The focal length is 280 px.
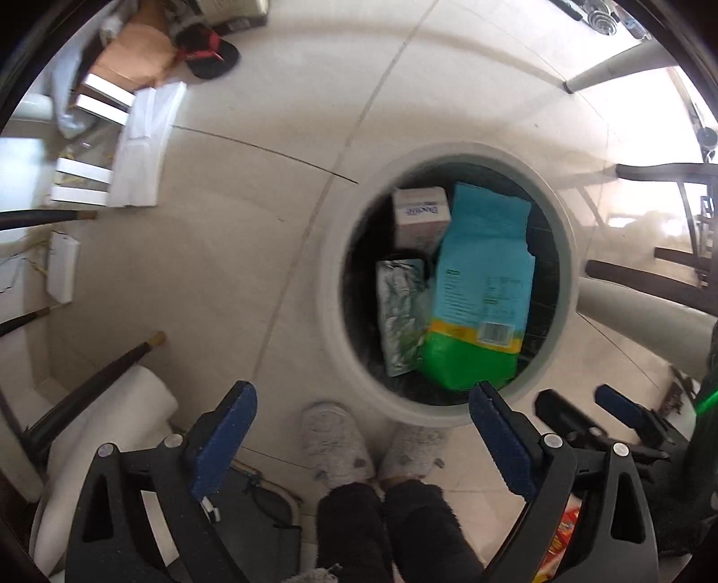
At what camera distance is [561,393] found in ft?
1.844

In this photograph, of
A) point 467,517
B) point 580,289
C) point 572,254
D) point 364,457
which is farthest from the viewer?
point 467,517

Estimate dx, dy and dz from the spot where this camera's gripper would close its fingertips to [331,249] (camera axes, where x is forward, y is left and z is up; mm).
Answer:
(62, 19, 71)

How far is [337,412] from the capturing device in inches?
19.45

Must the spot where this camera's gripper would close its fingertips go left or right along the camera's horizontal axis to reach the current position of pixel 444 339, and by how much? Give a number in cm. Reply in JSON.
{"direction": "right", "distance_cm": 7.1}

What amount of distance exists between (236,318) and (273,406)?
187mm

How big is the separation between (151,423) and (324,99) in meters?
0.609

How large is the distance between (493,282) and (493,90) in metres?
0.482

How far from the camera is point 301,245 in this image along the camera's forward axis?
1.425 feet

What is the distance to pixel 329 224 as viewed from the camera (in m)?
0.431

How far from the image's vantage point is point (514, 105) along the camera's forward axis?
1.307 feet

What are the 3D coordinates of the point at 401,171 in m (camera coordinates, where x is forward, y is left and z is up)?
(0.189, -0.032, 0.096)

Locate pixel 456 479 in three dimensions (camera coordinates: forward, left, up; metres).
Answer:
(0.587, -0.257, -0.474)

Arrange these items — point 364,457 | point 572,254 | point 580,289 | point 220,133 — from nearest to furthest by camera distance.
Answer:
point 572,254 < point 580,289 < point 220,133 < point 364,457

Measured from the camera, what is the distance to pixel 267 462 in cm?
52.3

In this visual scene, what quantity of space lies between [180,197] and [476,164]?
0.470 m

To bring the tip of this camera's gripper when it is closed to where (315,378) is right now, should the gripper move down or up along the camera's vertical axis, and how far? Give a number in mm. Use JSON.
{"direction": "down", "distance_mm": 108}

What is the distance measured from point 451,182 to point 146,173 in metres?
0.510

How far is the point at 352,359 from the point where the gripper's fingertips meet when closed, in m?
0.082

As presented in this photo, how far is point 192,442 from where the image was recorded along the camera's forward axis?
0.224 ft

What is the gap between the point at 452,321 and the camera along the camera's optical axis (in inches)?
8.57

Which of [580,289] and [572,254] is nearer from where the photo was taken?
[572,254]

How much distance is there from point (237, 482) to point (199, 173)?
64.9cm

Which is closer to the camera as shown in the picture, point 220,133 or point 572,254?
point 572,254

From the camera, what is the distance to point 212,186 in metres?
0.397

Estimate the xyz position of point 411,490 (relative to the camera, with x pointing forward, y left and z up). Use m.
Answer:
(0.409, -0.095, -0.346)

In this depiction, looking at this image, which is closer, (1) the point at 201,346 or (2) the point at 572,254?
(2) the point at 572,254
